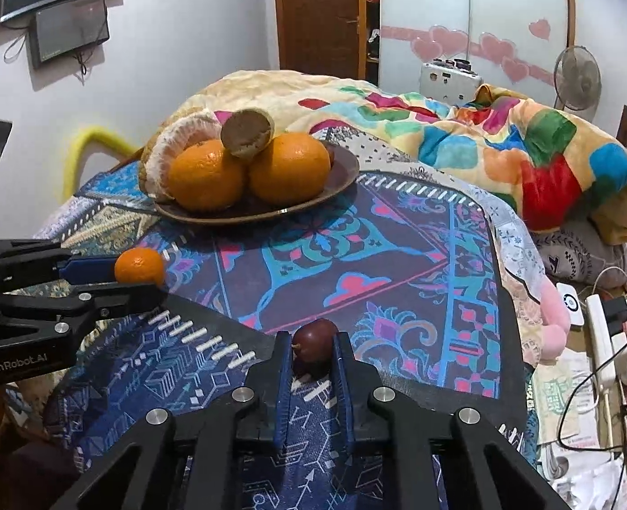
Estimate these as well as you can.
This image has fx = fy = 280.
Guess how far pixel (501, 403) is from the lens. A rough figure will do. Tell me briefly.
Somewhere near 4 inches.
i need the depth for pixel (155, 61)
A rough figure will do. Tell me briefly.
Somewhere near 45 inches.
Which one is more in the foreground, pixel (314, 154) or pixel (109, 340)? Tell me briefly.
Pixel (109, 340), it seems.
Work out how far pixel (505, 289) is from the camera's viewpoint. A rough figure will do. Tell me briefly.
Estimated at 6 inches.
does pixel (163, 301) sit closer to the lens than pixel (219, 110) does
yes
